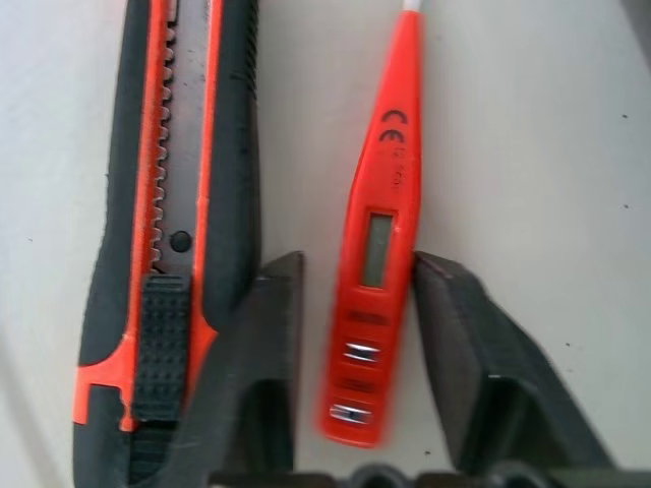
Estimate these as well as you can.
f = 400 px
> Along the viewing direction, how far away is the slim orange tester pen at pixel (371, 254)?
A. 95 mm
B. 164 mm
A. 95 mm
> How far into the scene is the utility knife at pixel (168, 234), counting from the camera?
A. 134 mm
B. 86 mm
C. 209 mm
B. 86 mm
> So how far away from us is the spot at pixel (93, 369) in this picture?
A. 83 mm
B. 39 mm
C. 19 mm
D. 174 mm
A. 83 mm
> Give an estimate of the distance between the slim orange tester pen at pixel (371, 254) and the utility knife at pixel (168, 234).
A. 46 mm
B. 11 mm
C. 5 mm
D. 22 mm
A. 46 mm
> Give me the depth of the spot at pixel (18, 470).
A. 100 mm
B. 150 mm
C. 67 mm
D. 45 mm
A. 100 mm
